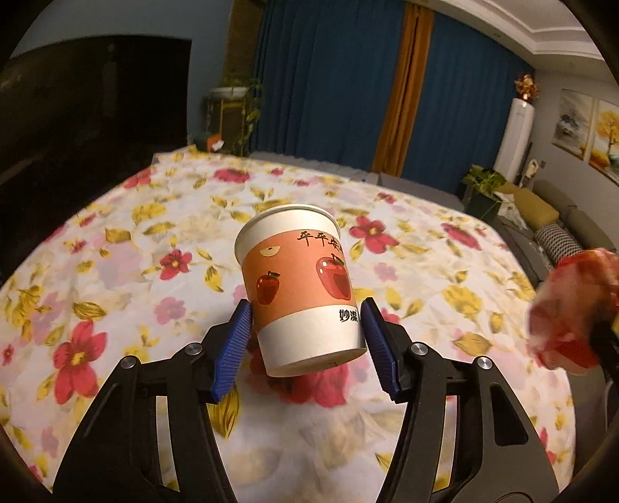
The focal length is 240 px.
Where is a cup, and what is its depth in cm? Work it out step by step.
Location: (289, 254)
Edges: (249, 300), (349, 277)
Size in pixels = √((349 - 249)² + (300 - 277)²) = 103 px
Actual size ≈ 5.1 cm
Distance = focal length × actual size / size in pixels = 240 × 5.1 / 103 = 11.9 cm
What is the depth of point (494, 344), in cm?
17.6
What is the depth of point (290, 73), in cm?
226.0
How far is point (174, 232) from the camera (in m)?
0.25
